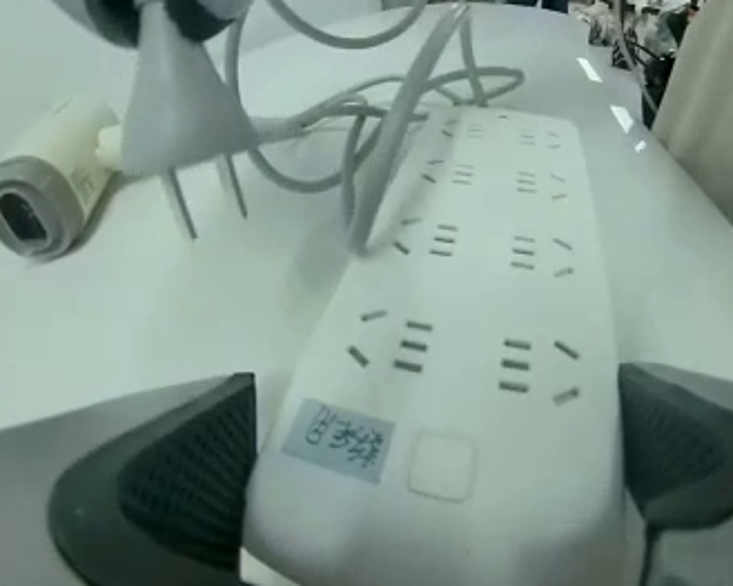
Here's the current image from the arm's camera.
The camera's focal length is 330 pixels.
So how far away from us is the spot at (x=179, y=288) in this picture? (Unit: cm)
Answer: 16.5 centimeters
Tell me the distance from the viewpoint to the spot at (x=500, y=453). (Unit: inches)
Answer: 3.1 inches
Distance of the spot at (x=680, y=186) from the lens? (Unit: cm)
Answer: 14.8 centimeters
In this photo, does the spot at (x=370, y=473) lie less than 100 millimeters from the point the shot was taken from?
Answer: Yes
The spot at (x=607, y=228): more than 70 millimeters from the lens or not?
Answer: Yes
